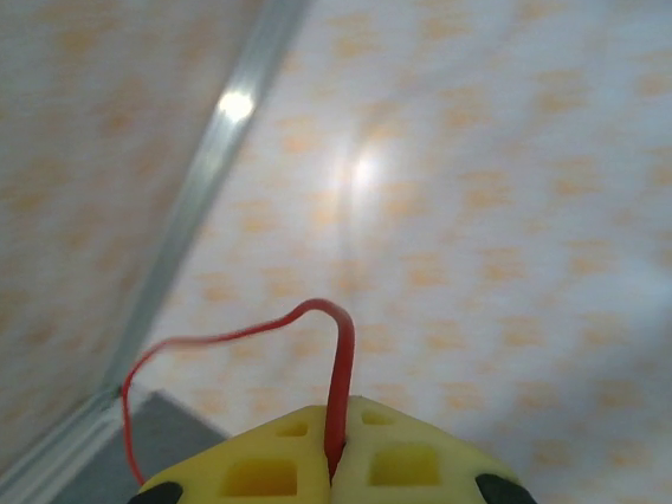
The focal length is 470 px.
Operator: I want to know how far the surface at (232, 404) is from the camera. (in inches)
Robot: Roughly 28.0 inches.
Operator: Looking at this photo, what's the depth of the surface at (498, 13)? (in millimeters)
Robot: Roughly 465 millimeters.
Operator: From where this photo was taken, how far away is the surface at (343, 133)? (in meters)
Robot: Roughly 0.539 meters.
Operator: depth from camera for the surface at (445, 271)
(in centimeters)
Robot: Roughly 57.0 centimeters.
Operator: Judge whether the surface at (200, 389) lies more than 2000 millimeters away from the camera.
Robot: No.
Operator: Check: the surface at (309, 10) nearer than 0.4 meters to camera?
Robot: No.
